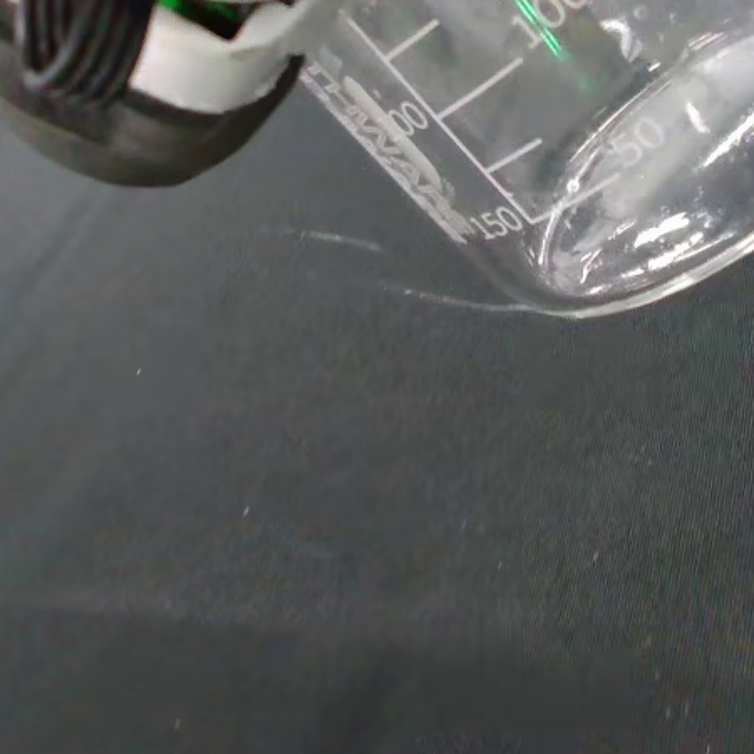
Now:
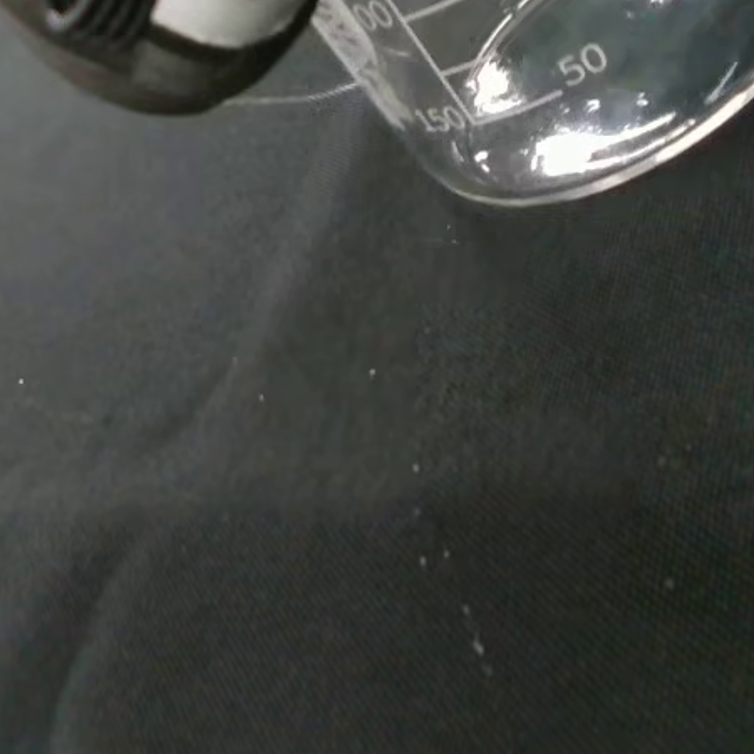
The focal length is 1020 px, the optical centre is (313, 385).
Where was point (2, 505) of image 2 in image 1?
[257, 619]
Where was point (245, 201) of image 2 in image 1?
[444, 388]
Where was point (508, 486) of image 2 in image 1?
[729, 663]
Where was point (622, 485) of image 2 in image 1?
out of view
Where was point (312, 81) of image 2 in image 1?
[488, 291]
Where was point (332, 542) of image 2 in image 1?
[588, 687]
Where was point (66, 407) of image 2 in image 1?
[301, 542]
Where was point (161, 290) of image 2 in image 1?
[376, 452]
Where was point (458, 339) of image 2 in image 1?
[668, 543]
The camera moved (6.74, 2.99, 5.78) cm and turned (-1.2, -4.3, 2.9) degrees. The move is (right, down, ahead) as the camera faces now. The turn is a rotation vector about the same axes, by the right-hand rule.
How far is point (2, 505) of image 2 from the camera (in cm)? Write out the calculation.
Same point in image 1: (257, 619)
Lens distortion: small
Without the rotation = (257, 619) rotated by (1.2, 4.3, -2.9) degrees = (345, 597)
Parallax in x = 345 − 2 = 343 px
Pixels from centre = 345 − 313 = 32 px
Depth = (focal length × move right − pixels from centre × move ahead) ÷ parallax = (1020 × 6.74 − 32 × 5.78) ÷ 343 = (6874.8 − 184.96) ÷ 343 = 6689.84 ÷ 343 = 19.5 cm
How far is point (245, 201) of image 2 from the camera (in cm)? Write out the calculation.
Same point in image 1: (444, 388)
Lens distortion: small
Without the rotation = (444, 388) rotated by (1.2, 4.3, -2.9) degrees = (522, 358)
Parallax in x = 522 − 245 = 277 px
Pixels from centre = 522 − 313 = 209 px
Depth = (focal length × move right − pixels from centre × move ahead) ÷ parallax = (1020 × 6.74 − 209 × 5.78) ÷ 277 = (6874.8 − 1208.02) ÷ 277 = 5666.78 ÷ 277 = 20.5 cm
